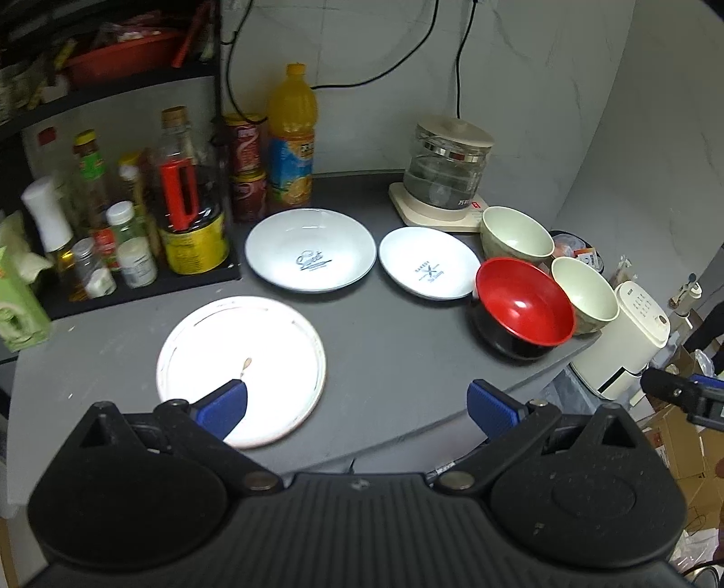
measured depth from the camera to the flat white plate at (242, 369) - 38.1 centimetres
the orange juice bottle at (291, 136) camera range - 48.0 centimetres
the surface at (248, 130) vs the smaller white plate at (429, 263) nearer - The surface at (248, 130)
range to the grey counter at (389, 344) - 45.0 centimetres
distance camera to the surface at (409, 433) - 36.9 centimetres
